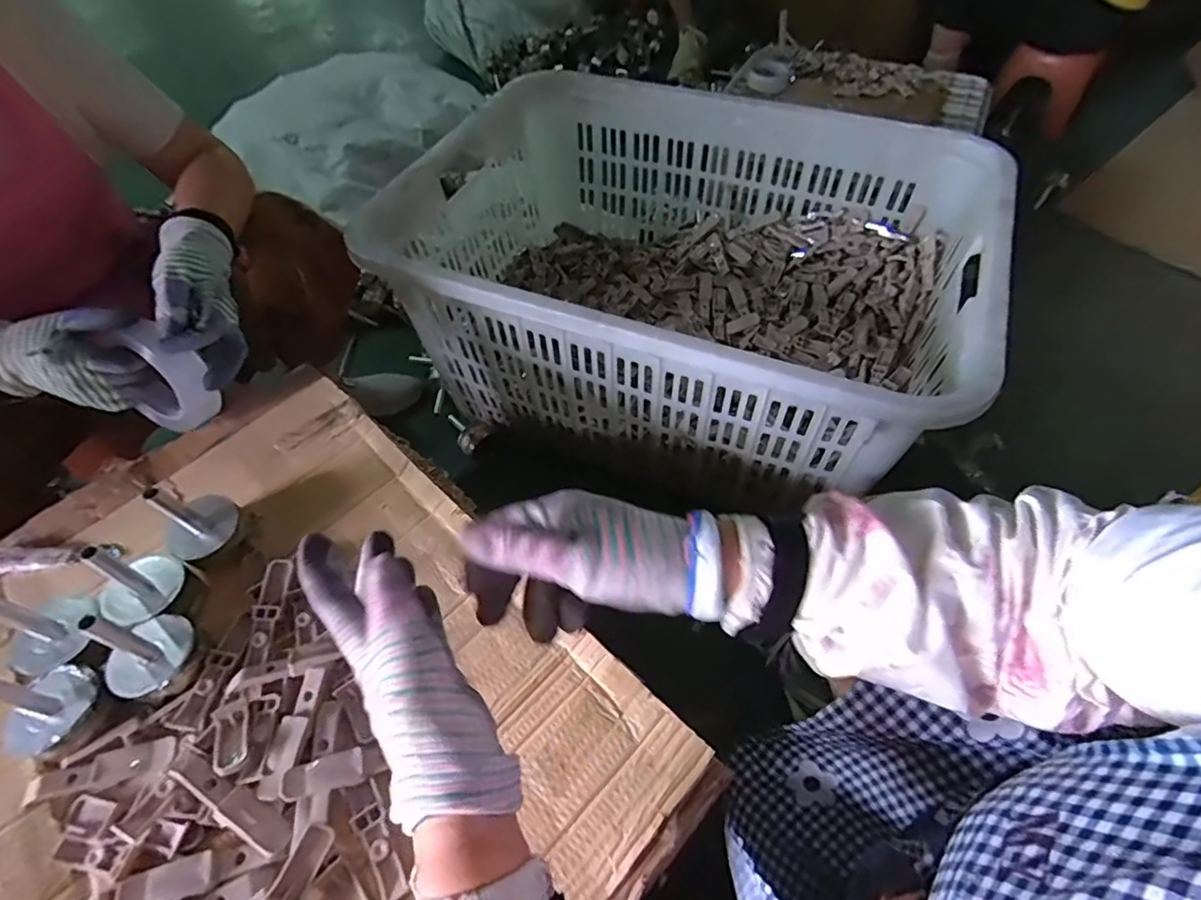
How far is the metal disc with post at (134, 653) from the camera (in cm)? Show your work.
Endpoints: (79, 631), (195, 631)
Actual size ~ 8.5 cm
Apparent size = 195 - 79 = 116 px
Focal length ~ 570 px
Distance from the camera = focal length * actual size / apparent size = 570 * 8.5 / 116 = 41.8 cm
